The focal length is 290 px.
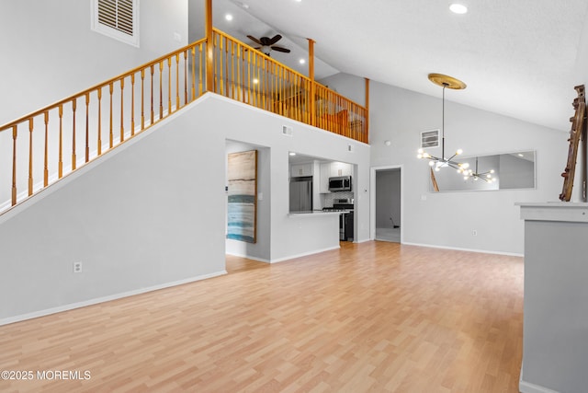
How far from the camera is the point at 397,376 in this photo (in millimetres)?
1839

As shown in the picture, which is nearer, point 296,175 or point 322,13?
point 322,13

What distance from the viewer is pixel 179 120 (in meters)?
3.87

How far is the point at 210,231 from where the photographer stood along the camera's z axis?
13.9 ft

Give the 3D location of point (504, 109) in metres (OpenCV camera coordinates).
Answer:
(3.98, -1.63, 5.41)

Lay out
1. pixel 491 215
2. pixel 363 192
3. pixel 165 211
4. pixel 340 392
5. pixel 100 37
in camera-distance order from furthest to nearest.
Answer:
pixel 363 192
pixel 491 215
pixel 100 37
pixel 165 211
pixel 340 392

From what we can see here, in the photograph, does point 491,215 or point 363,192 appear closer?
point 491,215

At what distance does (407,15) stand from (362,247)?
16.5 ft

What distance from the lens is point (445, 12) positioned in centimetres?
258

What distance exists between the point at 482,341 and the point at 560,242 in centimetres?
114

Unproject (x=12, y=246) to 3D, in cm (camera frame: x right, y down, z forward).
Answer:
(-261, 46, 266)

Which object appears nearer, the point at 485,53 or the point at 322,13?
the point at 485,53

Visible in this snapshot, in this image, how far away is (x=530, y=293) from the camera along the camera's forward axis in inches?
66.9

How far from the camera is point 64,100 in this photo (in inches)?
119

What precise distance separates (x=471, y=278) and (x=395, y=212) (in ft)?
21.3

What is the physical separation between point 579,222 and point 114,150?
13.3 ft

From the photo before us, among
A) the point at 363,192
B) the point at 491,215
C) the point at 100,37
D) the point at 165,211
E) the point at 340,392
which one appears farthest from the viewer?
the point at 363,192

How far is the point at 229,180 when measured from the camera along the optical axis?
589 centimetres

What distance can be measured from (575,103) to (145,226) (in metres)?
4.47

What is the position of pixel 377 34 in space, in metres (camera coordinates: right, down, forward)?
(1.11, -2.16, 3.82)

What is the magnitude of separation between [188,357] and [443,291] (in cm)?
305

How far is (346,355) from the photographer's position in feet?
6.84

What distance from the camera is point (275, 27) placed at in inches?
238
